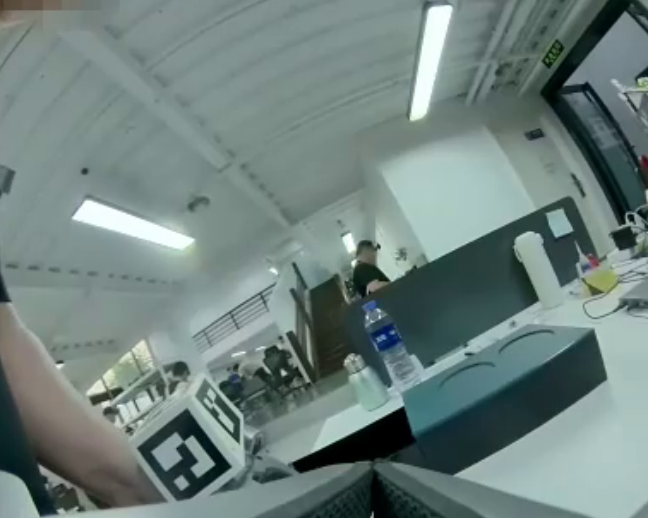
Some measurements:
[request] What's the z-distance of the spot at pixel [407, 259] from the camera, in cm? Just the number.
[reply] 306.8
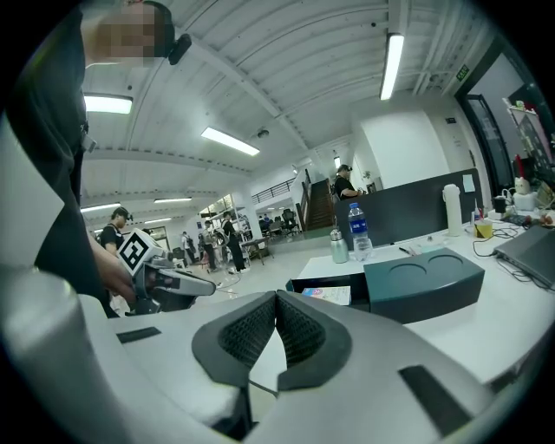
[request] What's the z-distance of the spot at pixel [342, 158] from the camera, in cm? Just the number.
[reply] 385.6
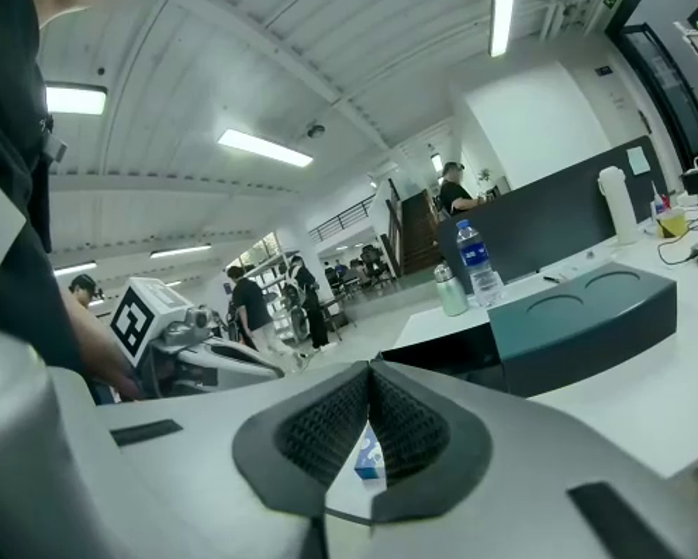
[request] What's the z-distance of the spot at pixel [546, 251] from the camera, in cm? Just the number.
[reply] 43.5
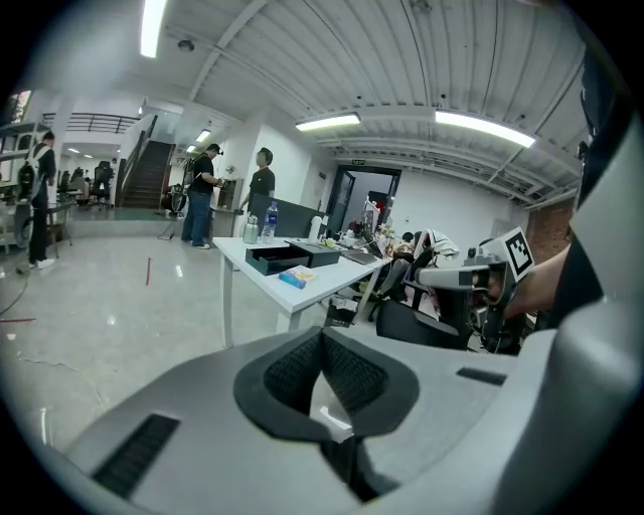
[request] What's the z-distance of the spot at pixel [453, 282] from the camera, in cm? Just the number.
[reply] 16.6
